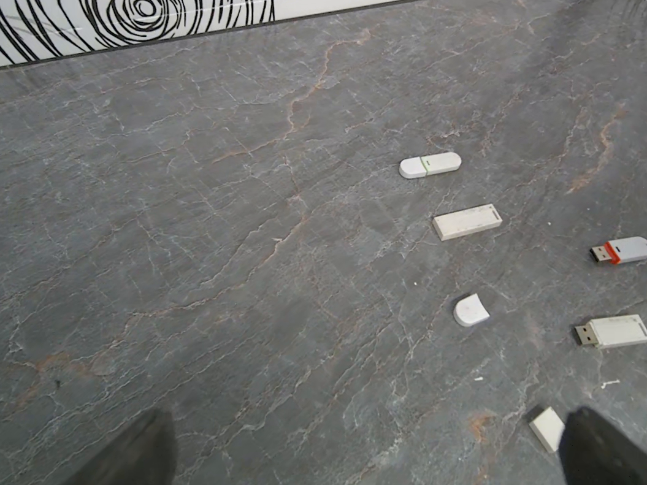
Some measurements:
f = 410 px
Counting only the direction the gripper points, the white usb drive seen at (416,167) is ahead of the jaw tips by 272 millimeters.
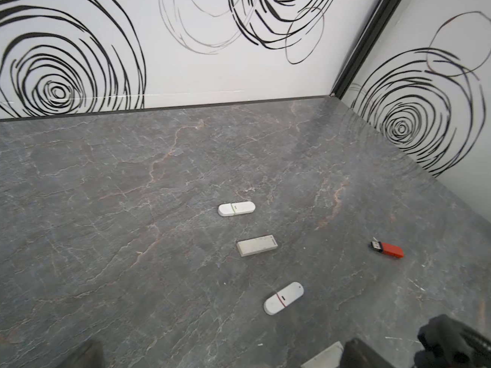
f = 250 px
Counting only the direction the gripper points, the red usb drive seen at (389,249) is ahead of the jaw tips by 267 millimeters.
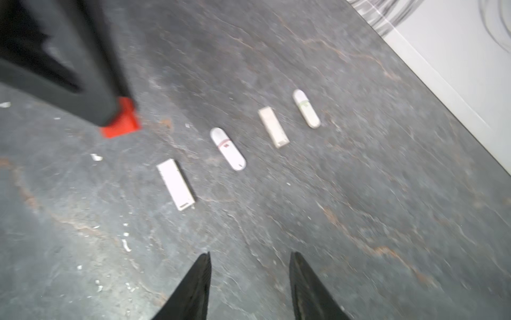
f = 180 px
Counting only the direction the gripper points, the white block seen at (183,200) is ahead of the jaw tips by 97 millimeters.
